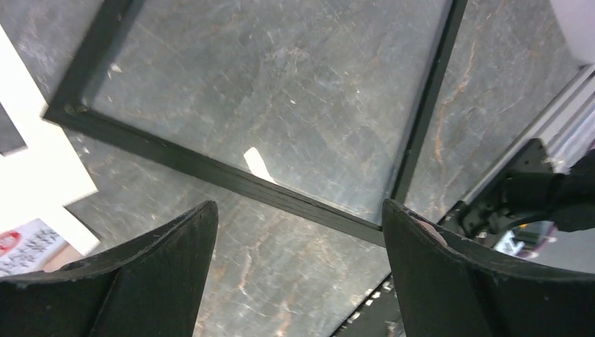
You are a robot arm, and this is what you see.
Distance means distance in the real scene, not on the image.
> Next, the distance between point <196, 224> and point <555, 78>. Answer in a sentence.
The distance of point <196, 224> from point <555, 78> is about 59.8 cm.
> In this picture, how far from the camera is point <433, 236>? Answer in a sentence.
Looking through the camera, point <433, 236> is about 9.5 cm away.
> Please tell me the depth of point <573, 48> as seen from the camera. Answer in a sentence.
Point <573, 48> sits 49.8 cm from the camera.
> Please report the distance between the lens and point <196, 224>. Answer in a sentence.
The estimated depth of point <196, 224> from the camera is 11.7 cm.
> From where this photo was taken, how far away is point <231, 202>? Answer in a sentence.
Looking through the camera, point <231, 202> is about 28.7 cm away.
